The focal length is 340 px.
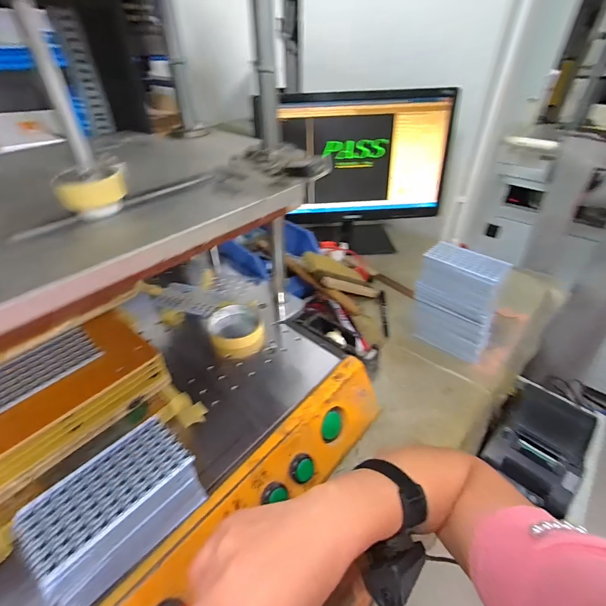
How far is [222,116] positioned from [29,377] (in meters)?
0.42

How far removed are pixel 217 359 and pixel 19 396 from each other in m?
0.22

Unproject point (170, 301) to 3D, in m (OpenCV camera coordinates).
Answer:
(-0.225, -0.003, 0.575)

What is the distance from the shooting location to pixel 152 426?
31.3 centimetres

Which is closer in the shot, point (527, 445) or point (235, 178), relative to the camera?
point (235, 178)

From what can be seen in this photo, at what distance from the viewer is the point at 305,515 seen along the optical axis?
9.02 inches

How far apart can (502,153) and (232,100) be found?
1.02 meters

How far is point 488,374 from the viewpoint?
0.55 m

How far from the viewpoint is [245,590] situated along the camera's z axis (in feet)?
0.61

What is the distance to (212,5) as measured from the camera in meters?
0.43

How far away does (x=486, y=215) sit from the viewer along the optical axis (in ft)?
3.96

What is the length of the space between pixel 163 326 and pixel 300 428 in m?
0.27

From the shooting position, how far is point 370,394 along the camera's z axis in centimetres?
47.5

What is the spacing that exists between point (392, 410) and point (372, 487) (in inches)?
9.41

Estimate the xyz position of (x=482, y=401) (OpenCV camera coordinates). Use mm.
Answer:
(270, 149, 507)

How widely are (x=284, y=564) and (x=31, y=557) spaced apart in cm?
18.6

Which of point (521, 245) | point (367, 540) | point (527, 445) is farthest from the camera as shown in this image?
point (521, 245)

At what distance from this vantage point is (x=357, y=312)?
1.918ft

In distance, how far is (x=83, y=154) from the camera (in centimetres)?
34.6

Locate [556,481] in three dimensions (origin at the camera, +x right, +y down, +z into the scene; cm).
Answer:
(41.1, 28.9, 54.7)

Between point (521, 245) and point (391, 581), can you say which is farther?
point (521, 245)

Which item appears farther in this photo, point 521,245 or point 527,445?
point 521,245

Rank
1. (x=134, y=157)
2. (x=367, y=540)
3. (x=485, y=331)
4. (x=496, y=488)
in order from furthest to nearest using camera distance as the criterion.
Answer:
(x=485, y=331) > (x=134, y=157) > (x=496, y=488) > (x=367, y=540)
